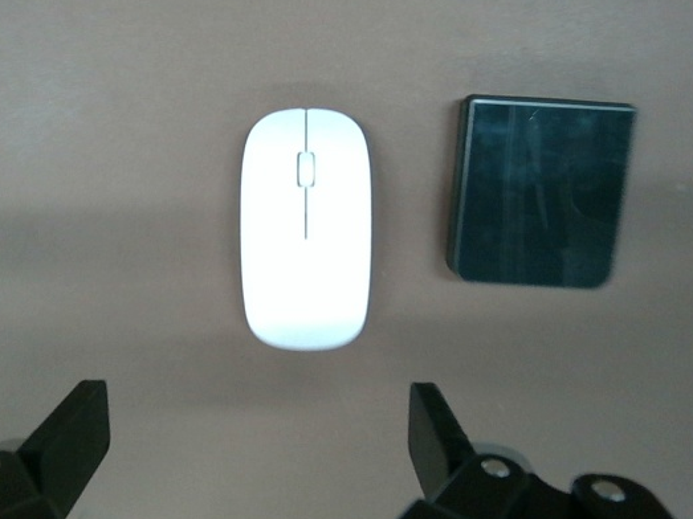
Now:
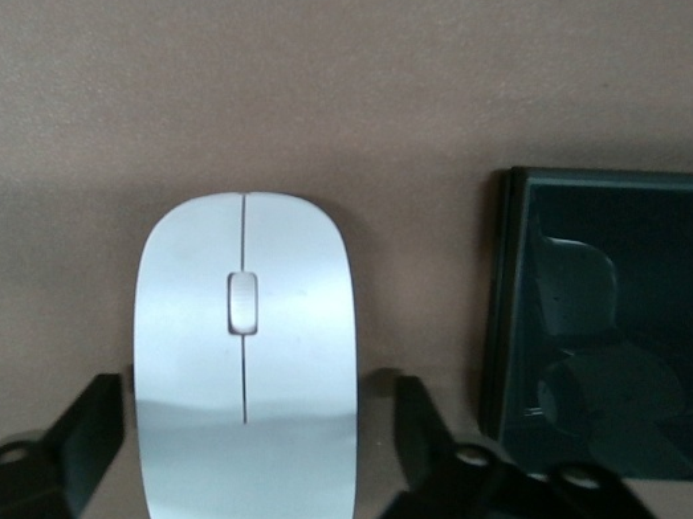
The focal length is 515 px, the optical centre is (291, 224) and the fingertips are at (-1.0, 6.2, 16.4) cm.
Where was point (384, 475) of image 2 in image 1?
[386, 294]
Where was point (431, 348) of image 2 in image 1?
[416, 210]
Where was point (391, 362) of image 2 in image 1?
[392, 218]
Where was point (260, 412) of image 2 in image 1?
[314, 232]
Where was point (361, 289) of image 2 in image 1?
[374, 171]
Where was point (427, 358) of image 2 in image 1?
[414, 216]
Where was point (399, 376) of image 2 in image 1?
[397, 228]
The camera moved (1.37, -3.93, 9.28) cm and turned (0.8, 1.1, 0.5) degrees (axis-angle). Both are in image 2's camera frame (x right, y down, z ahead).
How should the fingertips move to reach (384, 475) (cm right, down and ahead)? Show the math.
Match in image 1: (386, 294)
Lens distortion: small
Without the rotation = (386, 294) rotated by (-0.8, -1.1, -0.5) degrees = (377, 300)
Disparity in y = 300 − 475 = -175 px
Pixels from centre = 300 − 224 = 76 px
Depth = (focal length × move down − pixels from centre × move ahead) ÷ disparity = (515 × (-3.93) − 76 × 9.28) ÷ (-175) = (-2023.95 − 705.28) ÷ (-175) = -2729.23 ÷ (-175) = 15.6 cm
Right of the camera = (x − centre x) × depth ÷ focal length = (384 − 291) × 15.6 ÷ 515 = 2.8 cm
Down from the camera = (y − centre y) × depth ÷ focal length = (475 − 224) × 15.6 ÷ 515 = 7.6 cm
Offset = (right, down, depth) − fingertips = (2.8, 7.6, 15.6) − (-1.0, 6.2, 16.4) = (3.8, 1.4, -0.8) cm
Between the fingers? maybe
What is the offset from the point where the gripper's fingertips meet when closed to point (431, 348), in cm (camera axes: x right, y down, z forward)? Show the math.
Match in image 1: (416, 210)
Lens distortion: small
Without the rotation = (416, 210) rotated by (-0.8, -1.1, -0.5) degrees = (405, 216)
Disparity in y = 216 − 348 = -132 px
Pixels from centre = 216 − 224 = -8 px
Depth = (focal length × move down − pixels from centre × move ahead) ÷ disparity = (515 × (-3.93) − (-8) × 9.28) ÷ (-132) = (-2023.95 − (-74.24)) ÷ (-132) = -1949.71 ÷ (-132) = 14.8 cm
Right of the camera = (x − centre x) × depth ÷ focal length = (431 − 291) × 14.8 ÷ 515 = 4.0 cm
Down from the camera = (y − centre y) × depth ÷ focal length = (348 − 224) × 14.8 ÷ 515 = 3.6 cm
Offset = (right, down, depth) − fingertips = (4.0, 3.6, 14.8) − (-1.0, 6.2, 16.4) = (5.0, -2.6, -1.6) cm
Between the fingers? no
